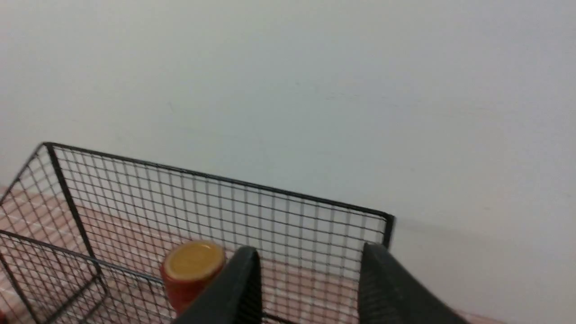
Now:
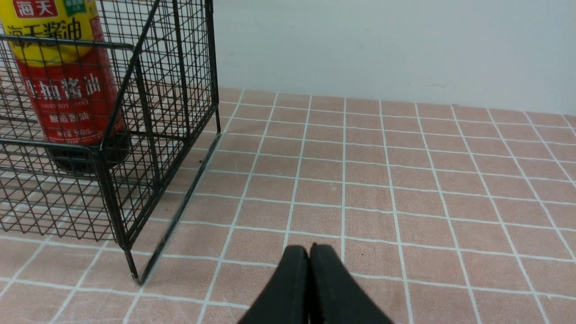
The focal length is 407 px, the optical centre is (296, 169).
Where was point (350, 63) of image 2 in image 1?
[547, 288]
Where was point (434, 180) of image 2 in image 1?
out of view
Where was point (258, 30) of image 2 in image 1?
[430, 241]
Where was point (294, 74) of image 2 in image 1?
[467, 284]
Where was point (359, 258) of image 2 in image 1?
out of view
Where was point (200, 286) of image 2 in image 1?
out of view
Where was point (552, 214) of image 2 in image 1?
out of view
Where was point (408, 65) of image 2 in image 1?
out of view
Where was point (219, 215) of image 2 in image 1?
out of view
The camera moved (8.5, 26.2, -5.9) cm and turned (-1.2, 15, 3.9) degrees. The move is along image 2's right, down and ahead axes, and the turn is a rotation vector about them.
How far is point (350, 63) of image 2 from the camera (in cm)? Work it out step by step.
Same point in image 1: (547, 288)
Lens distortion: small
With the camera's turn undone = (547, 288) rotated by (1.2, -15, -3.9) degrees = (423, 254)
Parallax in y = 254 - 63 = 191 px
Pixels from centre = 254 - 169 = 85 px
Depth = (focal length * move down - pixels from centre * move ahead) / parallax = (407 * 26.2 - 85 * (-5.9)) / 191 = (10663.4 - (-501.5)) / 191 = 11164.9 / 191 = 58.5 cm
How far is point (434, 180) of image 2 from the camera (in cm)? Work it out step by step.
Same point in image 1: out of view, so can't triangulate
Estimated depth: about 44.5 cm
